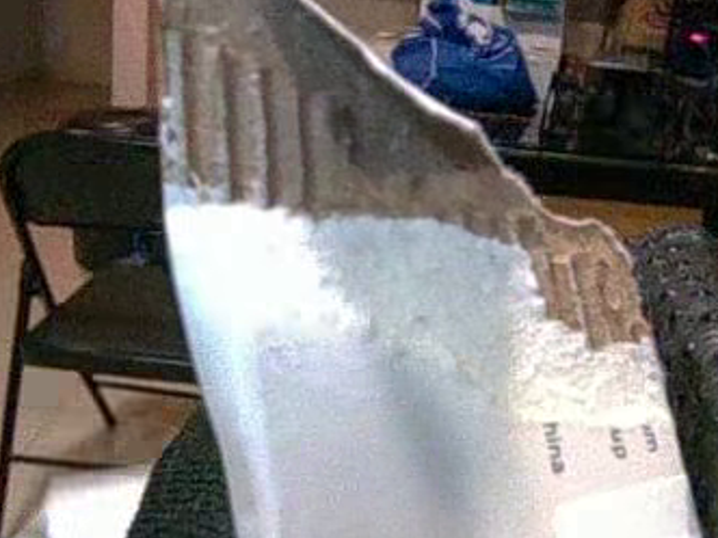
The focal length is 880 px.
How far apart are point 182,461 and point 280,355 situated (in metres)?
0.014

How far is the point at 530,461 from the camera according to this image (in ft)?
0.230

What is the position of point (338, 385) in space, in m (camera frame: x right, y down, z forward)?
(-0.001, 0.008, 0.065)

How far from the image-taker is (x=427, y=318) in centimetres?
6.8

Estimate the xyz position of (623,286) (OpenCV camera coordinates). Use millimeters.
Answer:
(25, 2, 81)

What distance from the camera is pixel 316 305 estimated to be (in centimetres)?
6.5

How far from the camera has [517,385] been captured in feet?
0.234

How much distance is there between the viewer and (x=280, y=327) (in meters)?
0.065

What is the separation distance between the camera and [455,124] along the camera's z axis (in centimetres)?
7.5

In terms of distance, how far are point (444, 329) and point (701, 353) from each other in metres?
0.023

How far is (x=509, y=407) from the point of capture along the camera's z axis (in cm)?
7.0

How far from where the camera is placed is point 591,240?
8.2cm

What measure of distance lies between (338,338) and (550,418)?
20mm
